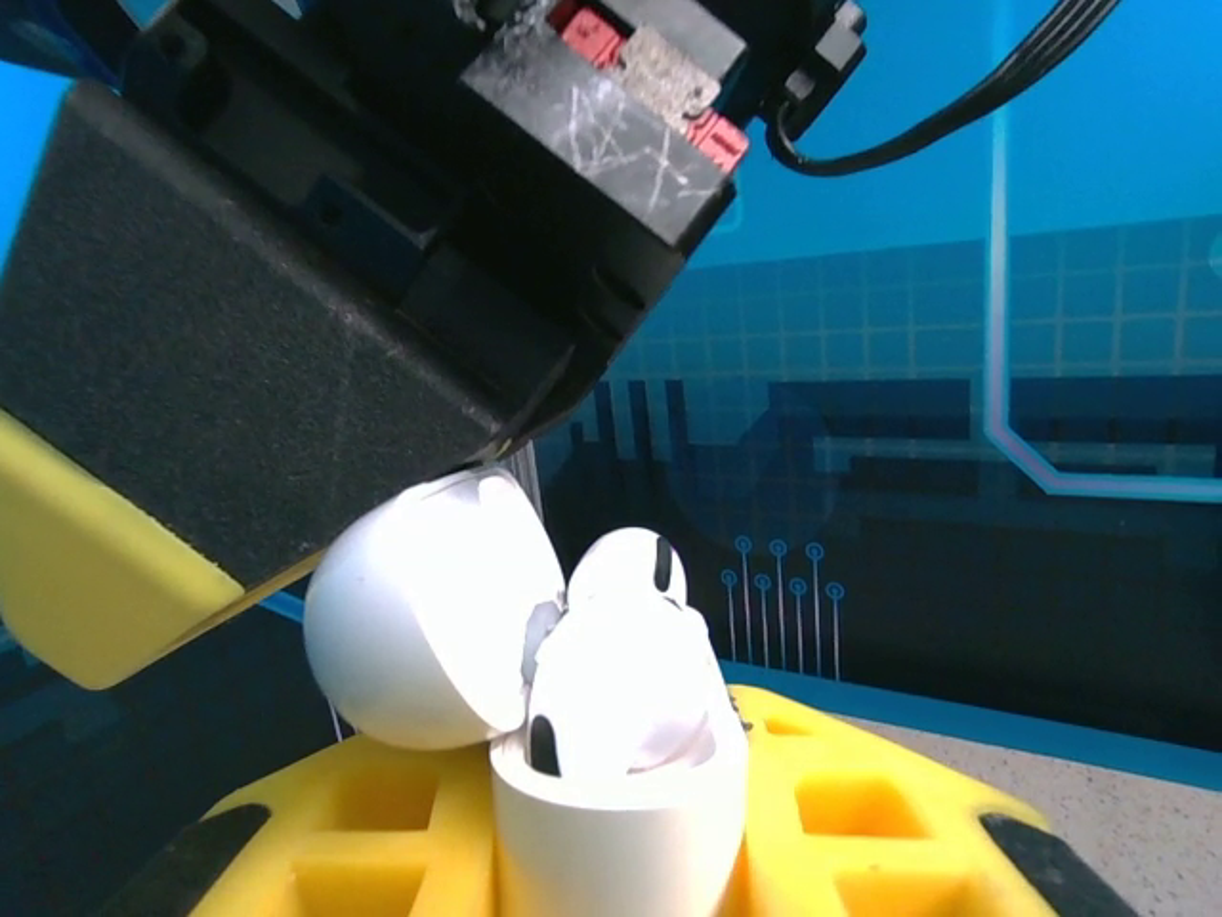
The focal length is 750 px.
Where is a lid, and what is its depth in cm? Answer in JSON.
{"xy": [430, 597], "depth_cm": 6.0}
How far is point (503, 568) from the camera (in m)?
0.07
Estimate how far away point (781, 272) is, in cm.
66.1
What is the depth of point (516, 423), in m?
0.09
